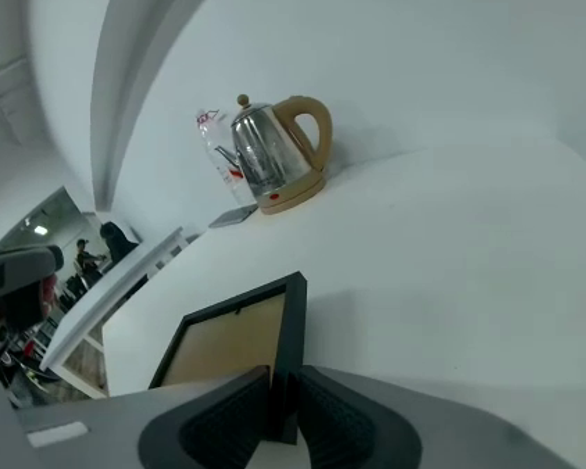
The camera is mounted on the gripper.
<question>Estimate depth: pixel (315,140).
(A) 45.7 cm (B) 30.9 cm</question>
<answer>A</answer>
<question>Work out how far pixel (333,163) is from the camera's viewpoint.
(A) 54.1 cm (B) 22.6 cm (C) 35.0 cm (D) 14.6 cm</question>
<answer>A</answer>
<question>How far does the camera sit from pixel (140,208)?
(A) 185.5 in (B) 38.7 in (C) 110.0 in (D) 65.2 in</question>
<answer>D</answer>
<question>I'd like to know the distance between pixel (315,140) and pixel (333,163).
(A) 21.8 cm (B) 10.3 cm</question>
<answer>B</answer>
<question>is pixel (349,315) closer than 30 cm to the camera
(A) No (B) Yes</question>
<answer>B</answer>
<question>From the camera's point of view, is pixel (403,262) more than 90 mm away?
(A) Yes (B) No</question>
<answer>A</answer>
